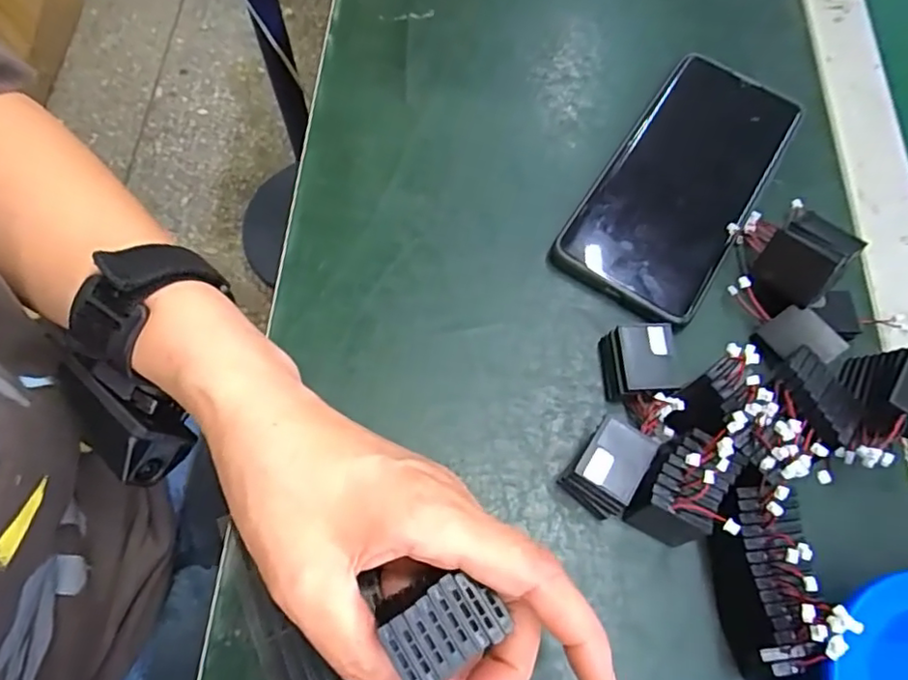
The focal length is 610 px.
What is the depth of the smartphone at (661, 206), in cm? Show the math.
Edges: (736, 72), (611, 297)
Actual size across the line of sight ≈ 13.7 cm
Size in pixels = √((736 - 611)² + (297 - 72)²) = 257 px
Depth = focal length × actual size / size in pixels = 610 × 13.7 / 257 = 32.5 cm
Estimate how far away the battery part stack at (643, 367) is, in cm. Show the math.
Edges: (600, 366), (673, 357)
Actual size across the line of sight ≈ 3.4 cm
Size in pixels = √((673 - 600)² + (366 - 357)²) = 74 px
Depth = focal length × actual size / size in pixels = 610 × 3.4 / 74 = 28.0 cm
